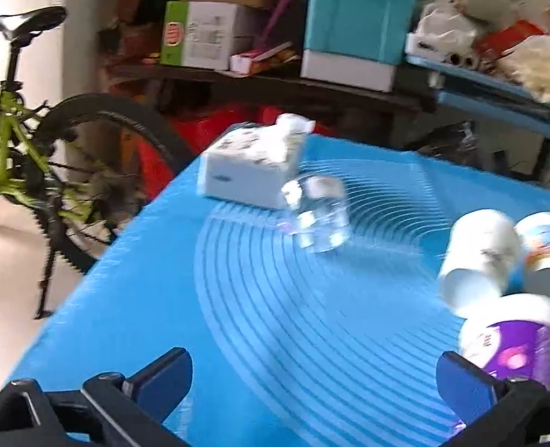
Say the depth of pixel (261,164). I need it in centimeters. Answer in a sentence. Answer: The distance from the camera to pixel (261,164) comes out to 39.3 cm.
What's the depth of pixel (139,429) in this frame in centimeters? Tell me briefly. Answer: The depth at pixel (139,429) is 7.2 cm.
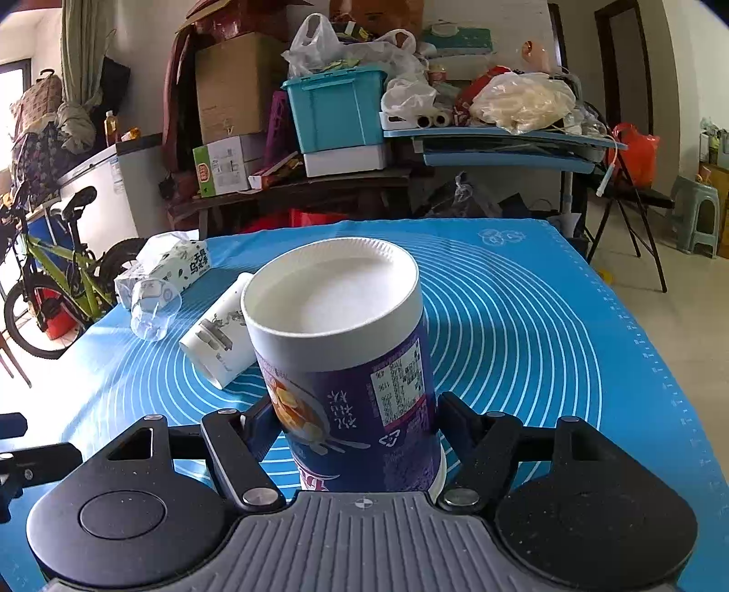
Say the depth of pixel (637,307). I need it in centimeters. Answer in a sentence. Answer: The distance from the camera to pixel (637,307) comes out to 102.8 cm.
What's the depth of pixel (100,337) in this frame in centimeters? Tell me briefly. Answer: The depth at pixel (100,337) is 35.1 cm.
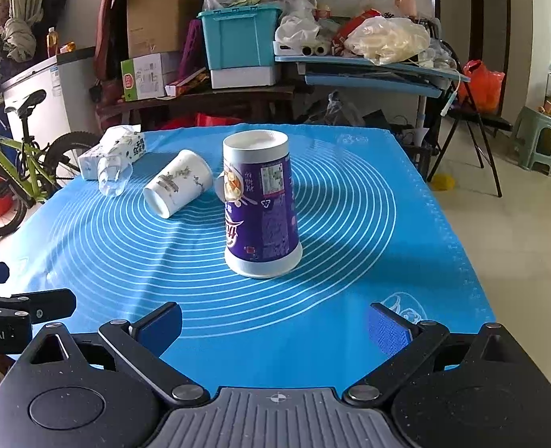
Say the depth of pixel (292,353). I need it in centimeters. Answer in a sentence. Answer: The distance from the camera to pixel (292,353) comes out to 20.7 cm.
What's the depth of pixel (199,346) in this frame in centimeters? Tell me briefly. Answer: The depth at pixel (199,346) is 21.4 cm.
